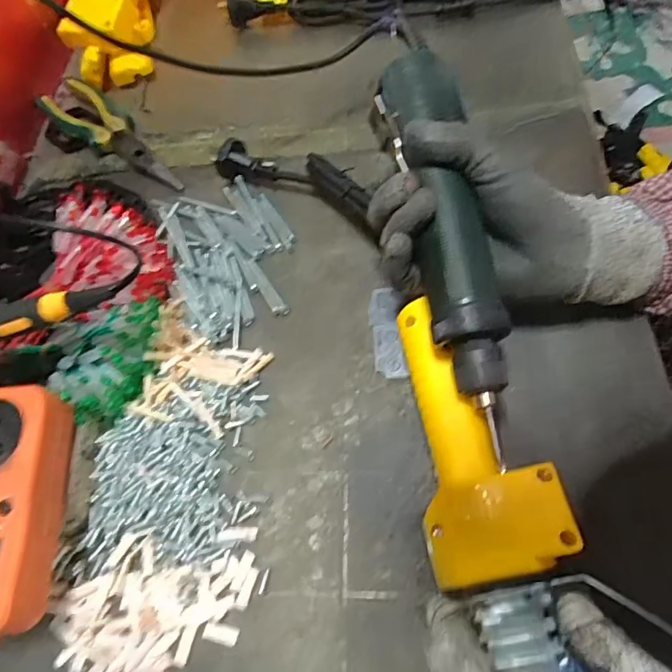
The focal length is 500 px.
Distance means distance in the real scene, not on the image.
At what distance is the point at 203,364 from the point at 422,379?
0.494 feet

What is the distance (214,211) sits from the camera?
41.2 cm

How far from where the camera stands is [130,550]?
12.04 inches

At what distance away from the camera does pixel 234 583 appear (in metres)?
0.291

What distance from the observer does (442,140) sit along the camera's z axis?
27.4cm

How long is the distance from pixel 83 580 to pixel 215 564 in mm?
81

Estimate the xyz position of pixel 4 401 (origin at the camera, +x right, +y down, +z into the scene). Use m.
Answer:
(-0.192, 0.038, 0.291)

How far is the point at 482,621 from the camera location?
239 mm

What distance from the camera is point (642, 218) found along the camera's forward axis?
292 mm

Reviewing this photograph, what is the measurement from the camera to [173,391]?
337mm

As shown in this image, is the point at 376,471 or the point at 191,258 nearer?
the point at 376,471

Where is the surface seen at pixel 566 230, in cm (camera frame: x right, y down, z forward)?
(12.8, -5.8, 27.9)

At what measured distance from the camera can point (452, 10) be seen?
1.557 ft

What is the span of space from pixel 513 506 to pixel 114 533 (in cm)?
23.7

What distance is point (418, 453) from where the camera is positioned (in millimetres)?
313

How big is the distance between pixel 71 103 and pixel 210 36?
0.160 metres

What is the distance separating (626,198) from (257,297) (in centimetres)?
25.0

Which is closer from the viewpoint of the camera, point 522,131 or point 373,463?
point 373,463

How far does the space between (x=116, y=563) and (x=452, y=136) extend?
1.040 feet

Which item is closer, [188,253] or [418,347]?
[418,347]

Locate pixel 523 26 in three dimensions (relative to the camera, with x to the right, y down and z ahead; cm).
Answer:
(17.9, -29.6, 48.0)

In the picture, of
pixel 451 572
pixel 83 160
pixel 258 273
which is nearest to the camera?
pixel 451 572

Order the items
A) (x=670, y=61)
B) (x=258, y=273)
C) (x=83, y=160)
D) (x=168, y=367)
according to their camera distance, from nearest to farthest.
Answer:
1. (x=168, y=367)
2. (x=258, y=273)
3. (x=83, y=160)
4. (x=670, y=61)
